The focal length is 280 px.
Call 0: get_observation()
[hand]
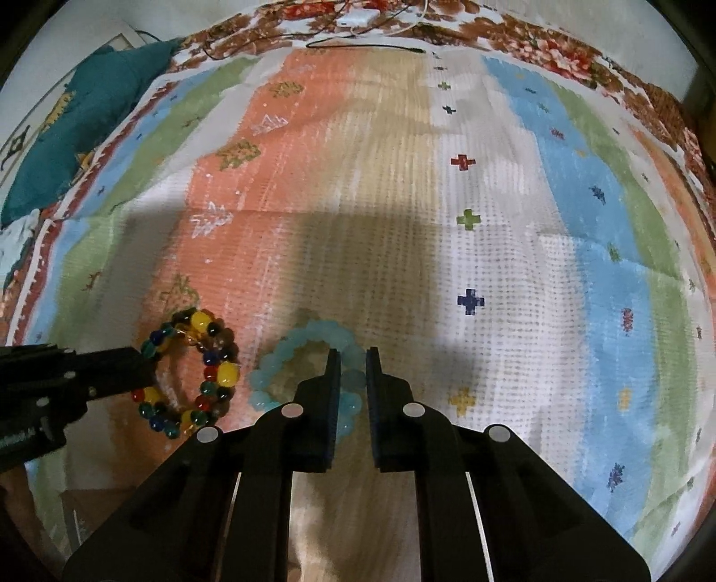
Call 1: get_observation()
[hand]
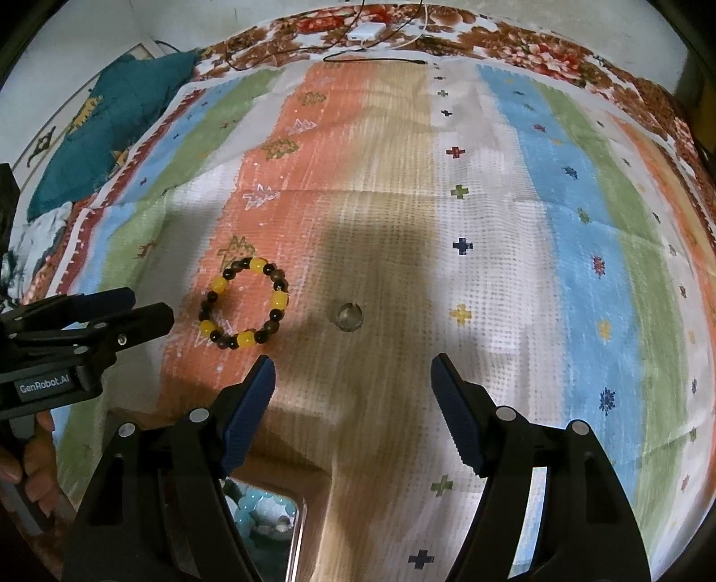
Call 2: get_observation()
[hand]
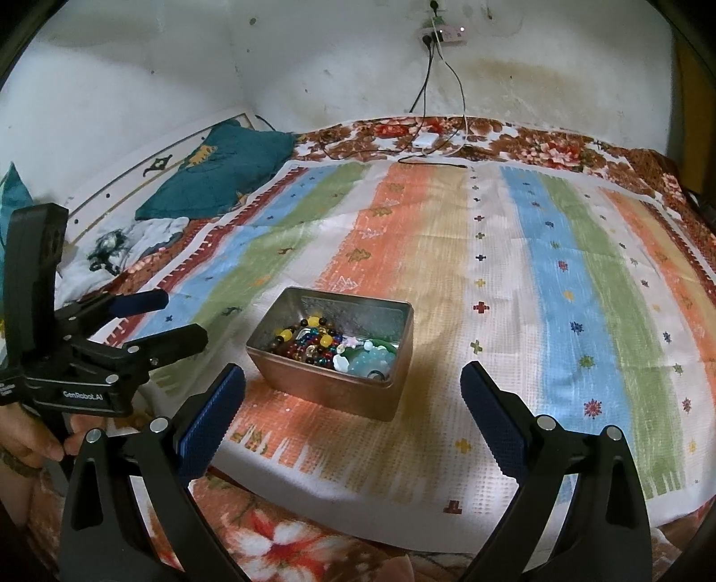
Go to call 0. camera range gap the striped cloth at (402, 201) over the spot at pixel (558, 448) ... 0.072 meters.
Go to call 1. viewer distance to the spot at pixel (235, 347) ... 0.189 meters.
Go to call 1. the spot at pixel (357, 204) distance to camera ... 0.233 meters.
